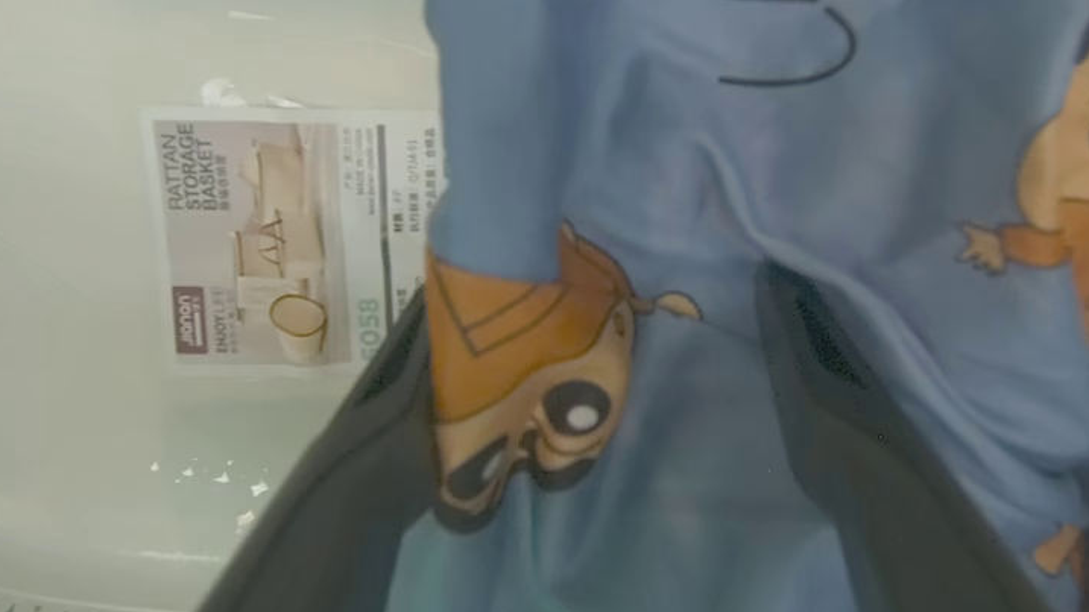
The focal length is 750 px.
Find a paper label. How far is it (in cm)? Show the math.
Location: (298, 189)
Opposite edges: (294, 110), (294, 369)
Apparent span = 369 − 110 = 259 px
True span ≈ 5.5 cm
Depth = focal length × true span ÷ apparent span = 750 × 5.5 ÷ 259 = 15.9 cm
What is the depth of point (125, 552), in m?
0.161
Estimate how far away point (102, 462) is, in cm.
15.7
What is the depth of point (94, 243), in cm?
14.9
